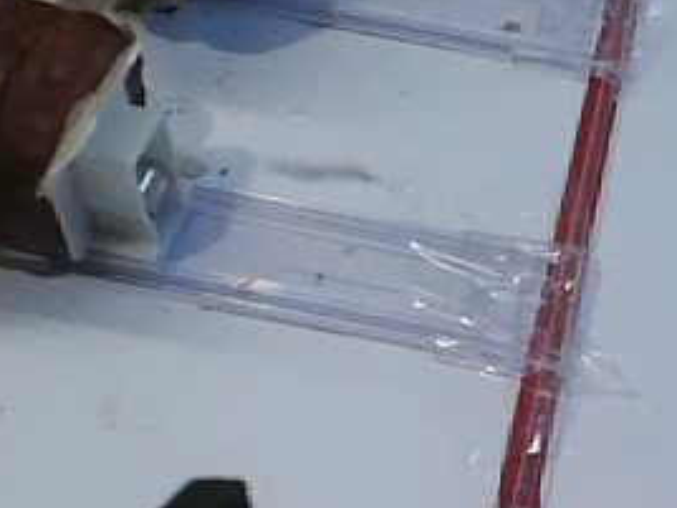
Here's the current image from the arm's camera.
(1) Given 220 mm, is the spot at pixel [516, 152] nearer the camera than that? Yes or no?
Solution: no
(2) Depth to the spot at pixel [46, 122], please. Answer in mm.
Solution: roughly 307 mm
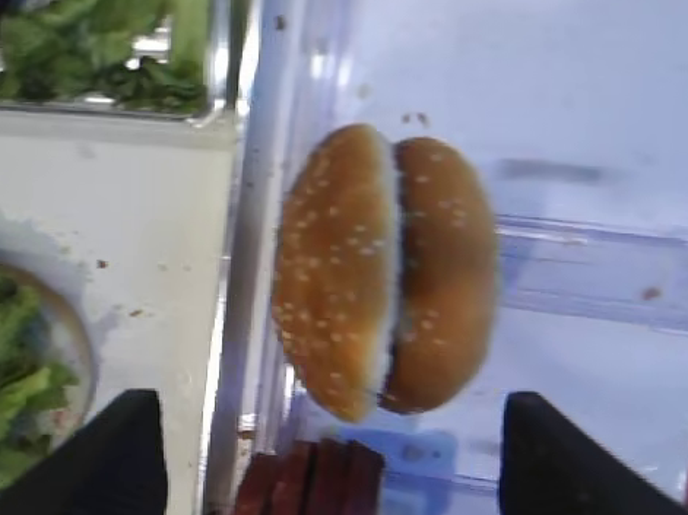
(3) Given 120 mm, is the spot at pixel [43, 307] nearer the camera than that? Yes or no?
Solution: no
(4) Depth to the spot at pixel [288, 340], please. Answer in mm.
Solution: roughly 219 mm
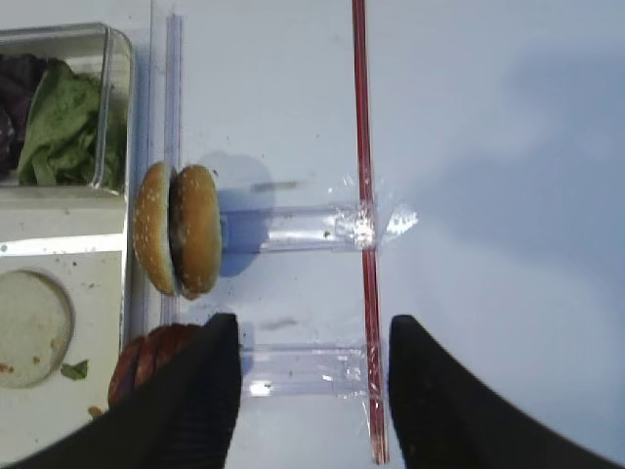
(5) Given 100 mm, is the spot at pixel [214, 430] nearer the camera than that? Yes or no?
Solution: yes
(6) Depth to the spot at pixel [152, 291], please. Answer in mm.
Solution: roughly 396 mm
